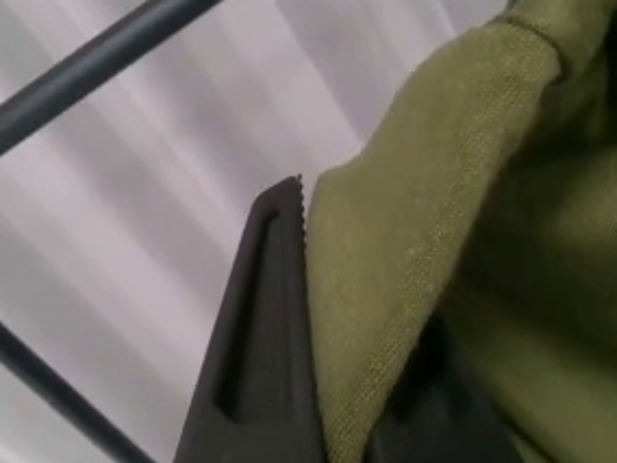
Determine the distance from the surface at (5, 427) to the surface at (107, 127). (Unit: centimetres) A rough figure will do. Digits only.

63

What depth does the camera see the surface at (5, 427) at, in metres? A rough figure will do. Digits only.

1.28

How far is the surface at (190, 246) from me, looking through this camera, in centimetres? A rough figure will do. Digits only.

121

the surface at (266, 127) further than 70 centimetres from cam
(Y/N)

Y.

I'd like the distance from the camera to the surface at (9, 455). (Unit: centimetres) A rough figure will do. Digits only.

131

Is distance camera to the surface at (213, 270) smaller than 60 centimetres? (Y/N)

N.

